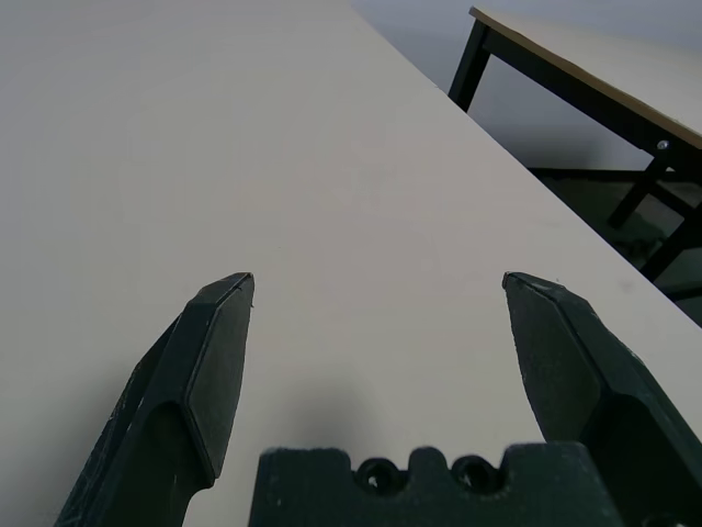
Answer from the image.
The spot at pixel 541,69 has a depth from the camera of 95.0 cm.
